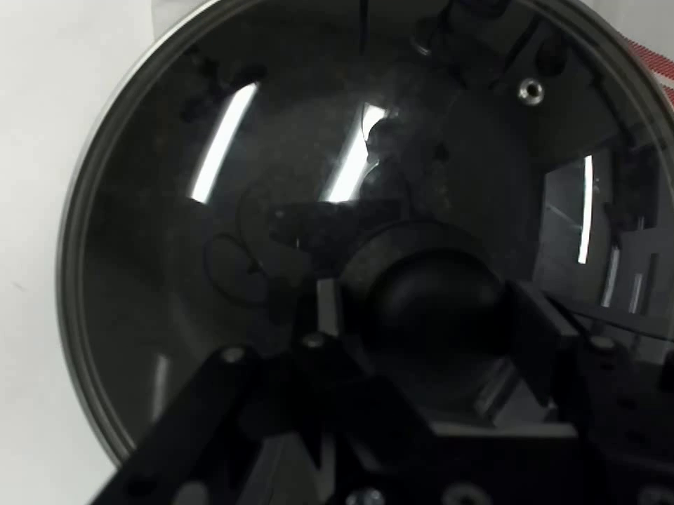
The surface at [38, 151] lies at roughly 289 millimeters from the camera.
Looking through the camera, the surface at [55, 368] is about 305 millimeters away.
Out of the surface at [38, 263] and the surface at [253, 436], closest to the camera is the surface at [253, 436].
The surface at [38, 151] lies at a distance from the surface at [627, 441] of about 310 millimeters.
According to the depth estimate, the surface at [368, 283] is 162 millimeters from the camera.
